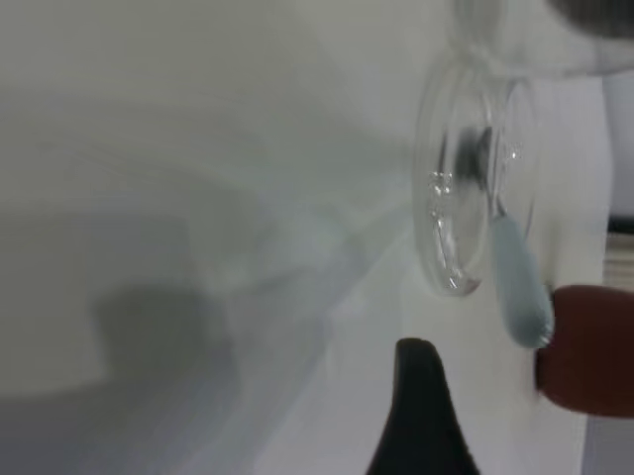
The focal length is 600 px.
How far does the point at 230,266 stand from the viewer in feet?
0.413

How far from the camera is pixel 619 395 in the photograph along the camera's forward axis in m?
0.402

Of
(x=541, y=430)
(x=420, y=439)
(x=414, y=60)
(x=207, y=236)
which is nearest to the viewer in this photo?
(x=420, y=439)

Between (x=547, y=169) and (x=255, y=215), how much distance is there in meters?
0.341

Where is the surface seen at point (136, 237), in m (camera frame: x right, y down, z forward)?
(-0.032, -0.001, 0.103)

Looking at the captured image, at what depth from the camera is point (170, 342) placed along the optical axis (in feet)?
0.368

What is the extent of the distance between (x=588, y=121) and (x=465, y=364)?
16.35 inches

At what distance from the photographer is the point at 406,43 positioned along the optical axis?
19.6cm

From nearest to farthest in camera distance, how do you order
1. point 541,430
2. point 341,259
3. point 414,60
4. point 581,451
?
point 341,259 → point 414,60 → point 541,430 → point 581,451

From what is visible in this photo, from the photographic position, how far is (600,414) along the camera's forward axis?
1.398 feet

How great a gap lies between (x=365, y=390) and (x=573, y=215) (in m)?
0.426

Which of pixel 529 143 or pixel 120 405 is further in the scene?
pixel 529 143

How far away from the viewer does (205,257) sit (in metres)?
0.119

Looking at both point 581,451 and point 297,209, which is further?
point 581,451

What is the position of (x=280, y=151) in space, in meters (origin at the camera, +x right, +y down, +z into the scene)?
(-0.010, -0.021, 0.139)

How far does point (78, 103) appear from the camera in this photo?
0.091 meters

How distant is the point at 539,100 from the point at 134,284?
0.337m

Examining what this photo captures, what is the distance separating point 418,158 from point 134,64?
0.130 metres

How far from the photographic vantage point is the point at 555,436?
55.2cm

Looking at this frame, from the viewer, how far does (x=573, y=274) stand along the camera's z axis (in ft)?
1.870

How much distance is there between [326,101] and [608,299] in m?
0.336

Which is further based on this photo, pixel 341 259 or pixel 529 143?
pixel 529 143

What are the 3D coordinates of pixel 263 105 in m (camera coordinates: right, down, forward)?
(-0.013, -0.030, 0.131)
